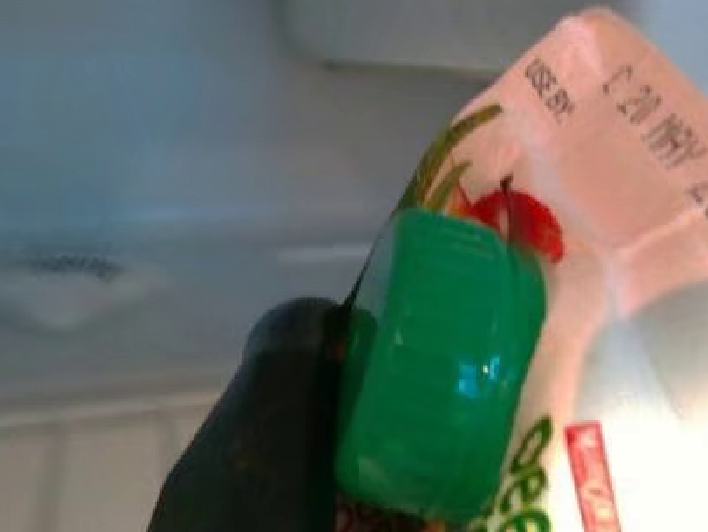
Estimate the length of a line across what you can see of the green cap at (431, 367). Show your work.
True span ≈ 2.6 cm
Opposite edges: (393, 510), (471, 221)
Span in the image = √((471 − 393)² + (510 − 221)²) = 299 px
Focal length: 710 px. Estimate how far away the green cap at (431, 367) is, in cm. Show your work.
Distance from the camera = focal length × true span / span in the image = 710 × 2.6 / 299 = 6.2 cm
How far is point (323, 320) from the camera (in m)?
0.07
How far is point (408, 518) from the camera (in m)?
0.07
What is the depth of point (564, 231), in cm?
6.7
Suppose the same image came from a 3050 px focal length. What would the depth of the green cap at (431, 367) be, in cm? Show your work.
Distance from the camera = focal length × true span / span in the image = 3050 × 2.6 / 299 = 26.5 cm
